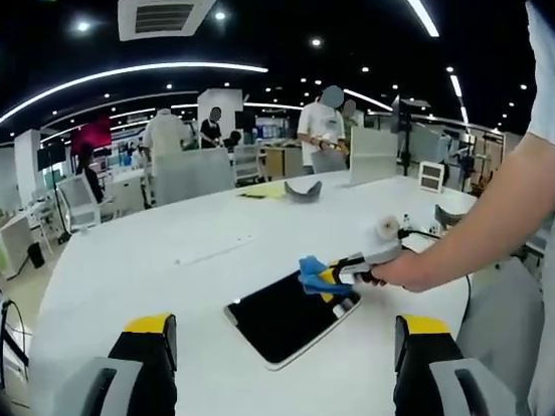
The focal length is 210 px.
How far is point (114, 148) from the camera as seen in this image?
16.921 feet

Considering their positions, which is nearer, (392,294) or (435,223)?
(392,294)

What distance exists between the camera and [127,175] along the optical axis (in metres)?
2.421

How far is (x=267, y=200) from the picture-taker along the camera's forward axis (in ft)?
3.303

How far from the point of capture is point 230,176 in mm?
1288

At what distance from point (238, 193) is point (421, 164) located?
125.1 centimetres

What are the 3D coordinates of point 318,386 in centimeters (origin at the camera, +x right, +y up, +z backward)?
(5.6, -24.4, -21.3)

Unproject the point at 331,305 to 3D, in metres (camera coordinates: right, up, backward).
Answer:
(0.102, -0.184, -0.363)

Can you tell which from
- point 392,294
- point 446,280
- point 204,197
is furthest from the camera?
point 204,197

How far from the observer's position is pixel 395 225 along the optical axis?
0.295 metres

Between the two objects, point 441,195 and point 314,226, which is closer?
point 314,226

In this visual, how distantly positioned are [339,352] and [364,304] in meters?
0.125

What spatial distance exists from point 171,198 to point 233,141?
322.1cm

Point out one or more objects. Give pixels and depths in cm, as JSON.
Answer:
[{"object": "white counter", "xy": [197, 249], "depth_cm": 58.3}]

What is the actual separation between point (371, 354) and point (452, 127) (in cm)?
685.7

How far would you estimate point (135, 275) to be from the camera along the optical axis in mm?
447

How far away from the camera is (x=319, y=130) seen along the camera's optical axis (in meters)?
1.757

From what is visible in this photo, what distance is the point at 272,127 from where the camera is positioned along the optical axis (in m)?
5.979
